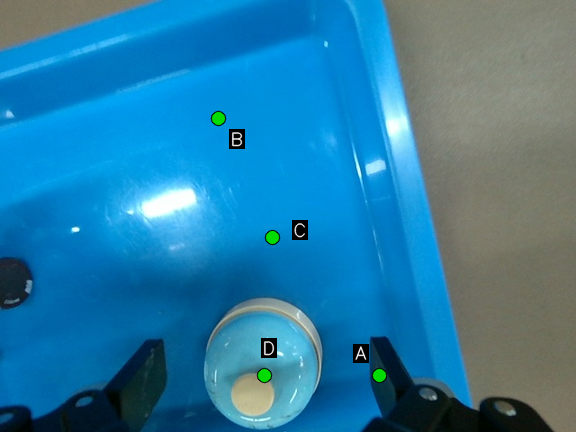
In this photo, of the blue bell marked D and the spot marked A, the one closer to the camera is the spot marked A.
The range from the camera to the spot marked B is 19.5 cm.
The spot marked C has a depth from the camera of 19.6 cm.
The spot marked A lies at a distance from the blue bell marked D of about 5.5 cm.
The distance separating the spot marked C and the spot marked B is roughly 7.3 cm.
